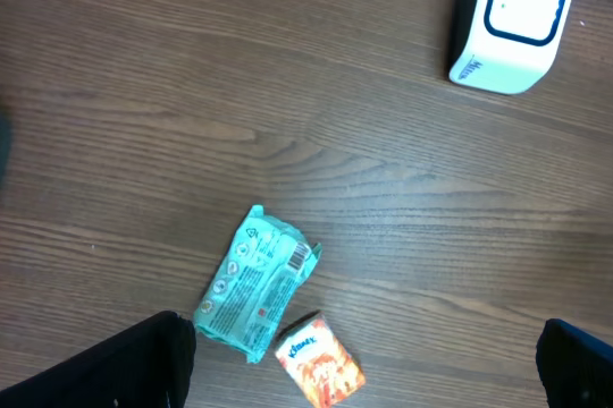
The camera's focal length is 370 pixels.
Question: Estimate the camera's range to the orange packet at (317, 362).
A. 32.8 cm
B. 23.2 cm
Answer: A

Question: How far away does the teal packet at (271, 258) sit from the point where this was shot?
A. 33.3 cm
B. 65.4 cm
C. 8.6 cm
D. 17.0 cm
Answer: A

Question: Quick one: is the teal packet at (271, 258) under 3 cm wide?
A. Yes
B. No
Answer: B

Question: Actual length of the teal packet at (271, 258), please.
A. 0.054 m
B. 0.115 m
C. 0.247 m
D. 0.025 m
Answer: B

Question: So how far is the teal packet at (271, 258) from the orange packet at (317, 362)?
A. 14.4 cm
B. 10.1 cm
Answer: B

